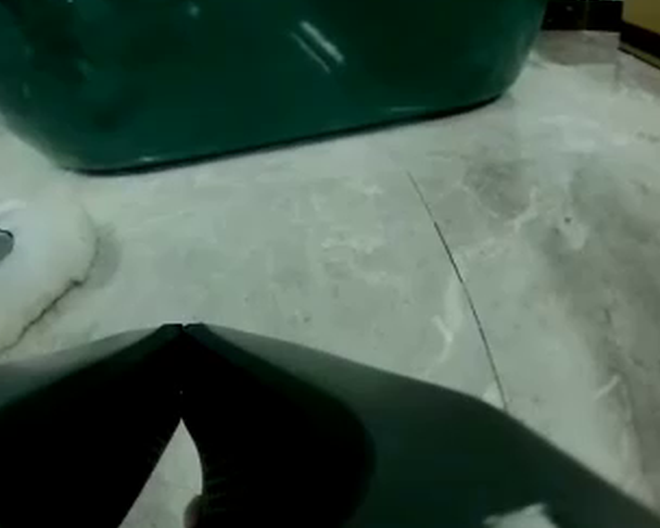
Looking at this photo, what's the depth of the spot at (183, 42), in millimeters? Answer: Depth: 234 mm.
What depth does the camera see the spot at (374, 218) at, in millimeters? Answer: I'd estimate 299 mm.
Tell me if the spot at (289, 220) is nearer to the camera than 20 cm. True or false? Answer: false
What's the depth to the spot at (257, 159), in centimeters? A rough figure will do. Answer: 37 cm, roughly.
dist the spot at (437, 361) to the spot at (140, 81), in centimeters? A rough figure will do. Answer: The distance is about 34 cm.
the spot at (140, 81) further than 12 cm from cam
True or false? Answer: true
